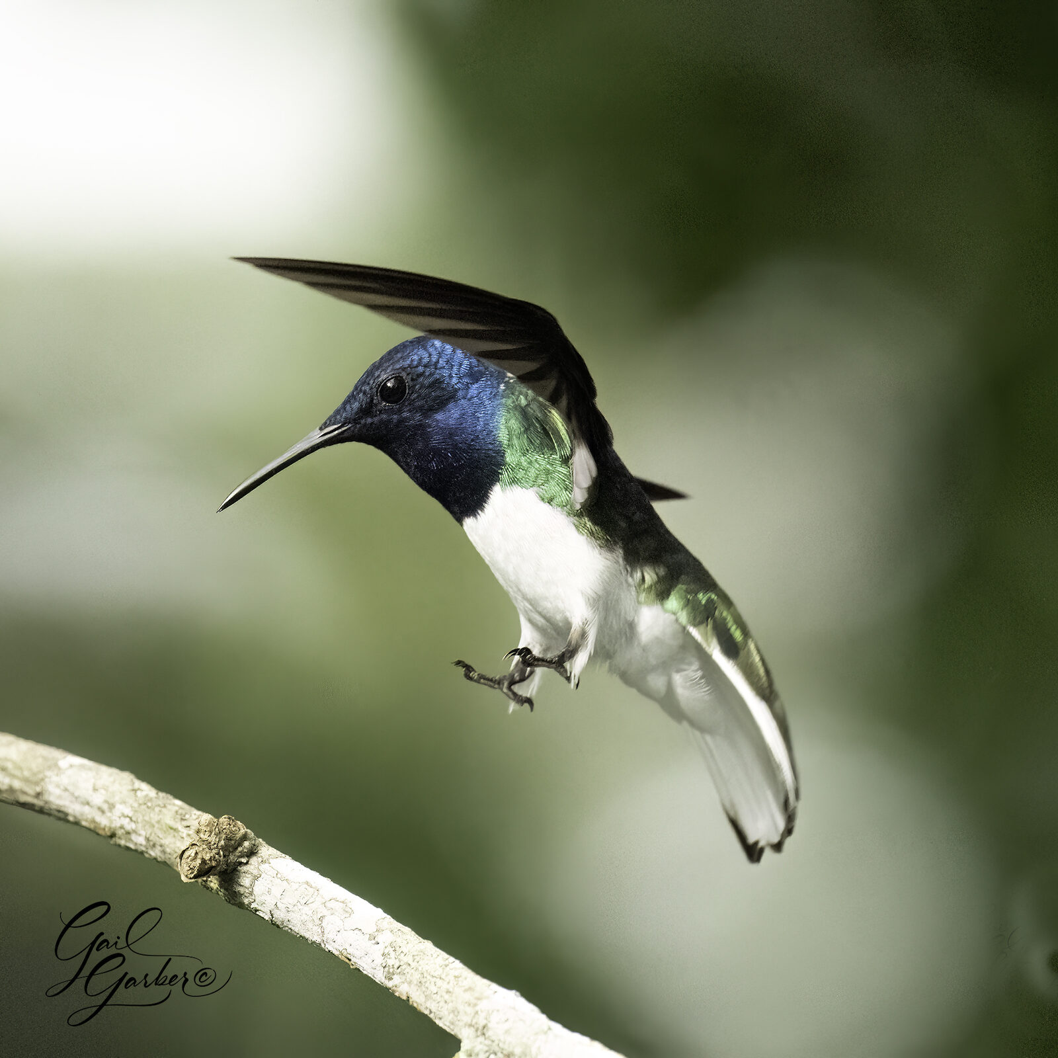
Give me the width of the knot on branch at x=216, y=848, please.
0.4 in
